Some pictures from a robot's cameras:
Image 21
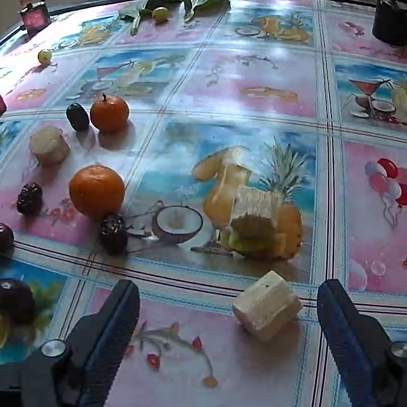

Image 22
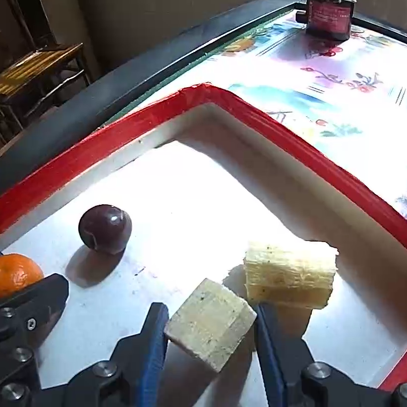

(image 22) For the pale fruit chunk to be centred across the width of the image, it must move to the left.
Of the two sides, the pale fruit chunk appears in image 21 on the right.
